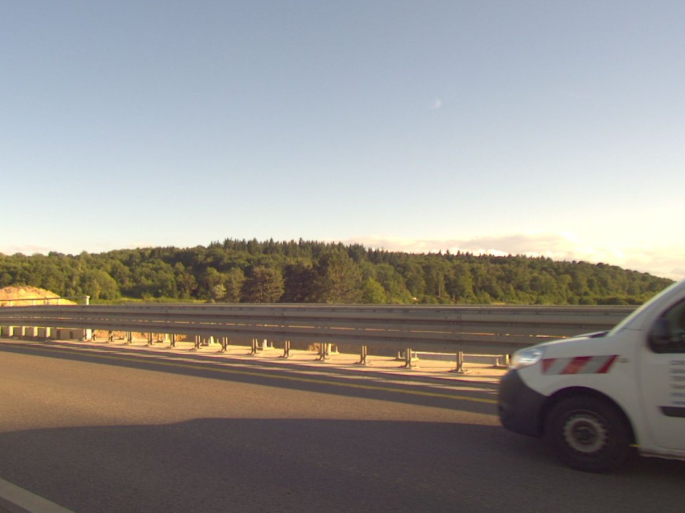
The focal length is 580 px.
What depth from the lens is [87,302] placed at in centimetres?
1865

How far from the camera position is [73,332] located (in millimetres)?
18767

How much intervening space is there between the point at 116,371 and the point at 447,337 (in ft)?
21.0

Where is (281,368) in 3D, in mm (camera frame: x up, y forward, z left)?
(-2193, 11445, 1230)

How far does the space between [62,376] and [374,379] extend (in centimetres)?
583

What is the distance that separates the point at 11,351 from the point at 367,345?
20.2 ft

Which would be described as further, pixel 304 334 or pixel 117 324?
pixel 117 324

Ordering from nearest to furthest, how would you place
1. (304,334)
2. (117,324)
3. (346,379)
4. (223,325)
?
(346,379) < (304,334) < (223,325) < (117,324)

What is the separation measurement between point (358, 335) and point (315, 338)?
106 cm

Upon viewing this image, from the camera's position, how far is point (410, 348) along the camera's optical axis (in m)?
10.5

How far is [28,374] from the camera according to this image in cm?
1056

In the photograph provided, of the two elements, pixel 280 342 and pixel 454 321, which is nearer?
pixel 454 321

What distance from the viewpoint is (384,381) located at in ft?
32.2

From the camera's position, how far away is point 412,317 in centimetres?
1047

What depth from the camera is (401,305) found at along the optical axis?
1197 centimetres

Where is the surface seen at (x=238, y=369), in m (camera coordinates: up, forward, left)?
(-2.20, 11.31, 2.08)

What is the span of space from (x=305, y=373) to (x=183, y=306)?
650 centimetres

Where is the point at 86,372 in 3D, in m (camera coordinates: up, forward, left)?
(-2.21, 10.83, 5.05)

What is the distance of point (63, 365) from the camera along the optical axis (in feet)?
39.1

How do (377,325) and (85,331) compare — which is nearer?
(377,325)

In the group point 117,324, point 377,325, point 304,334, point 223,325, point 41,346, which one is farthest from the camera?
point 41,346

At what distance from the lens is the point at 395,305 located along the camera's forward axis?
1207cm

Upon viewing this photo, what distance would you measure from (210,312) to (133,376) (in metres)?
3.37
